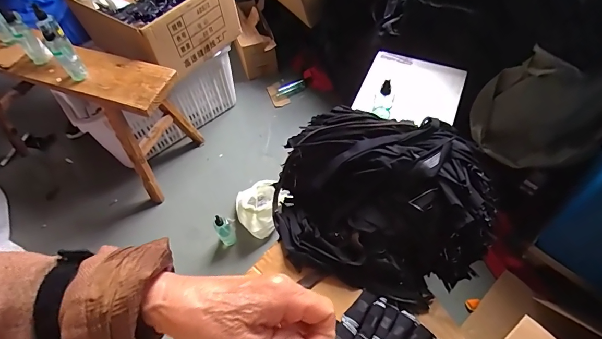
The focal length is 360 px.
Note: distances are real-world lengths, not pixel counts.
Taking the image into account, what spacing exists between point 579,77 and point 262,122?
1.16 m

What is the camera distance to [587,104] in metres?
0.98

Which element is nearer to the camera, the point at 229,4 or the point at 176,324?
the point at 176,324

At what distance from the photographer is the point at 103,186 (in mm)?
1583

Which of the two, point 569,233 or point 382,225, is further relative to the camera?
point 569,233

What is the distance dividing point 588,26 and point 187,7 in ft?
3.64

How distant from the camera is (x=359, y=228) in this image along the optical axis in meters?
0.78

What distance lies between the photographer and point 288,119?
1679mm

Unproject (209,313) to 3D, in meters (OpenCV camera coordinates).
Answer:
(-0.057, 0.090, 0.228)

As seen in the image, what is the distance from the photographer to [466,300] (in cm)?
118.7

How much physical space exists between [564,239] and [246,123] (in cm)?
126.0

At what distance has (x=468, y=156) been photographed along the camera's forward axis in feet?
2.41

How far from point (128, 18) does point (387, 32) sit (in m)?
0.97

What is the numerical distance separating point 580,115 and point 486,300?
0.61m

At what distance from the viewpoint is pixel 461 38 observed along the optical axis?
112.0 cm

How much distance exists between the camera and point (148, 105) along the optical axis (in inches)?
42.10

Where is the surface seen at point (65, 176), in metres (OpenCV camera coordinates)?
(-1.037, 0.029, 1.607)

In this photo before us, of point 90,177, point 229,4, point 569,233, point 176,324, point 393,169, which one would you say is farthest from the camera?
point 90,177

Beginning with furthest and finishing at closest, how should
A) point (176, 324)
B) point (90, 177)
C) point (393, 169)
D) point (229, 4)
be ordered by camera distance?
point (90, 177)
point (229, 4)
point (393, 169)
point (176, 324)

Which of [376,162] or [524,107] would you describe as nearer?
[376,162]

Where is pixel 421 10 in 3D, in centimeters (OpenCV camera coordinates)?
(37.9, -50.1, 114.9)

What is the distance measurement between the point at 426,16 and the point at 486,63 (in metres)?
0.23

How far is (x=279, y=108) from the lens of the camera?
170.4 cm
